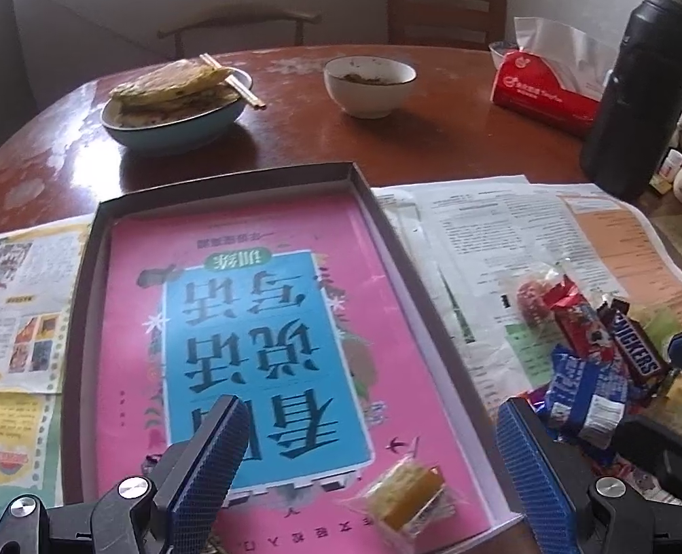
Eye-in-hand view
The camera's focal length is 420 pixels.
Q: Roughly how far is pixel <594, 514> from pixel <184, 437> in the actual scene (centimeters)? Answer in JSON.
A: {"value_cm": 21.6}
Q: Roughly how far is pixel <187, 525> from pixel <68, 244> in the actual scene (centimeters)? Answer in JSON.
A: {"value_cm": 35.2}
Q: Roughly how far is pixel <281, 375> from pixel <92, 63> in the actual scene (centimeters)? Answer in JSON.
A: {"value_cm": 131.9}
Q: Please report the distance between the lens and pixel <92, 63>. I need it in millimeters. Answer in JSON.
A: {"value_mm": 1033}
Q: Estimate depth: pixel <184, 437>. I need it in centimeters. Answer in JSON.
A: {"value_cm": 21.9}
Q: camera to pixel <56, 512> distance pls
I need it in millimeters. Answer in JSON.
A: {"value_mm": 66}
